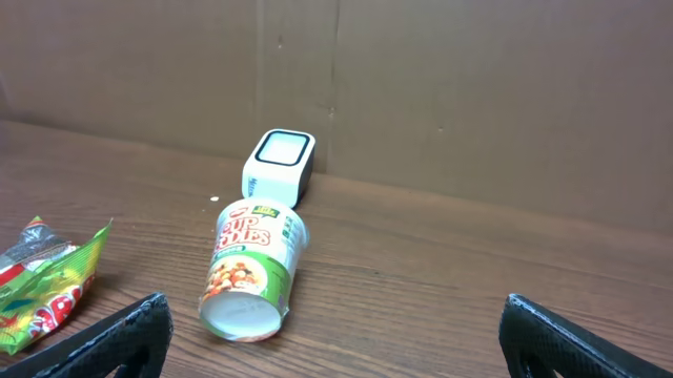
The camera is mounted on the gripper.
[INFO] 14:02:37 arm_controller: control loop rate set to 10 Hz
Prompt: What is the distance between the camera and the spot at [279, 166]? Roughly is fine.
Response: Roughly 515 millimeters.

Prompt: How far away from the viewer does the cardboard wall at [473, 96] sit? Roughly is fine.
Response: Roughly 552 millimeters.

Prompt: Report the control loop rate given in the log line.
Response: The control loop rate is 10 Hz.

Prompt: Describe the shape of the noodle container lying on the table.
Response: It is a tapered cylinder, wider at one end than the other.

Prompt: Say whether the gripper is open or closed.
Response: The gripper is open.

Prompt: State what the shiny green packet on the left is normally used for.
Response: Packaging a snack or sweets

